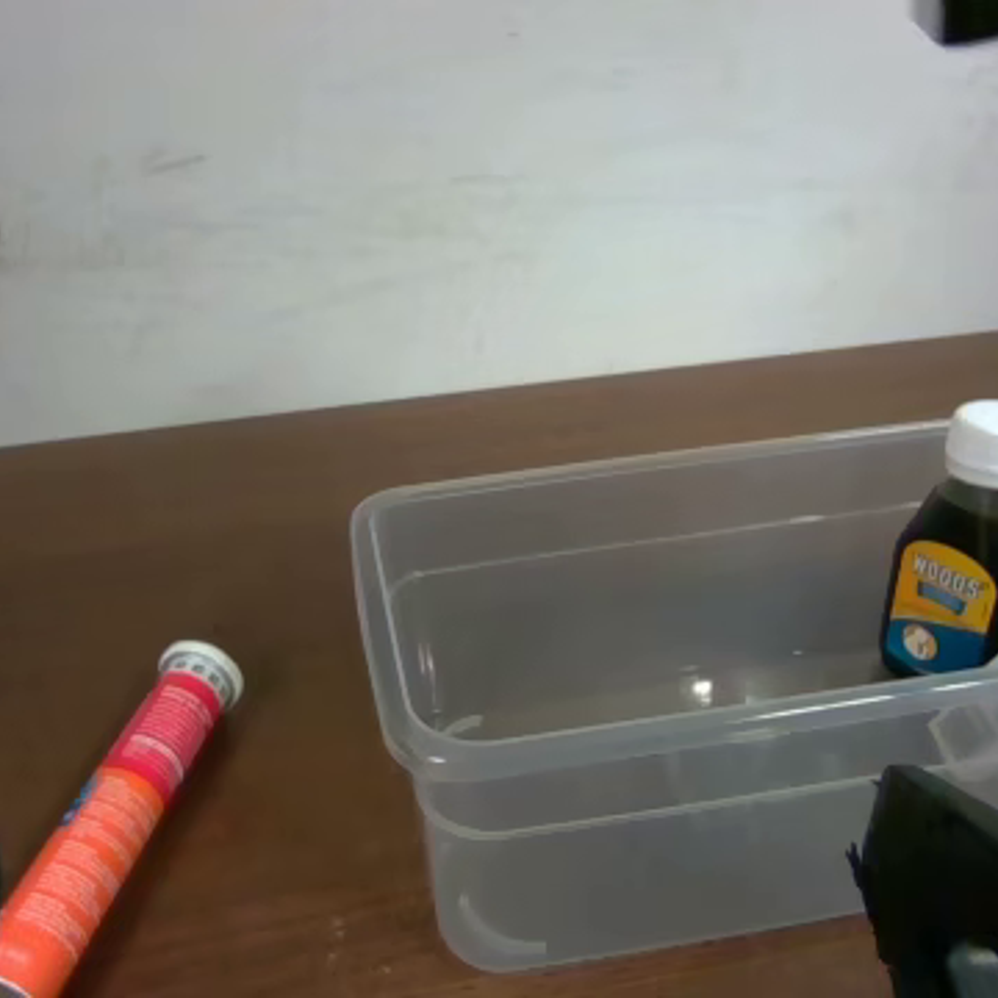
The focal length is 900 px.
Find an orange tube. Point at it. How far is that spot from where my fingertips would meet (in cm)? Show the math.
Where the fingertips would meet: pixel (430, 821), depth ≈ 9.5 cm
Orange tube: pixel (51, 916), depth ≈ 25.9 cm
Ahead = object depth - fingertip depth = 25.9 - 9.5 = 16.4 cm
Right of the fingertips ≈ -11.2 cm
Down from the fingertips ≈ 8.6 cm
Total distance = √(ahead² + right² + down²) = √(16.4² + (-11.2)² + 8.6²) = 21.6 cm
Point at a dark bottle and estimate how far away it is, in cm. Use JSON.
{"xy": [968, 591], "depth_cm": 31.8}
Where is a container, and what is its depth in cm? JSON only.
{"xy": [586, 558], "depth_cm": 33.6}
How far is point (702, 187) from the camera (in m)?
0.610
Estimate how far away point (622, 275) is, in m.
0.630
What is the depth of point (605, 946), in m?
0.262
